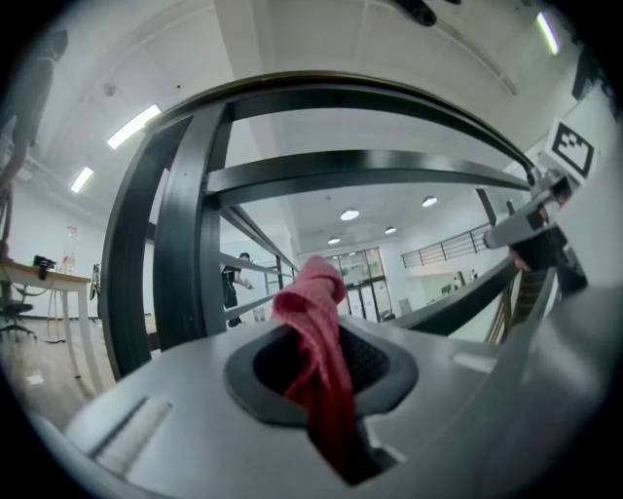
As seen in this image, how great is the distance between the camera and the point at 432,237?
537.1cm

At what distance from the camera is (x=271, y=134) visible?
1279 mm

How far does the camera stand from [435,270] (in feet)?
17.02

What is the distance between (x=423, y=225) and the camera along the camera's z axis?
5.82m

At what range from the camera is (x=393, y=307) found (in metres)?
6.96

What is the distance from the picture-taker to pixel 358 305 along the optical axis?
7.18 m

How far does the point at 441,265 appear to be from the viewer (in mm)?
4877

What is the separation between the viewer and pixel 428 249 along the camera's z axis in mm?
5603
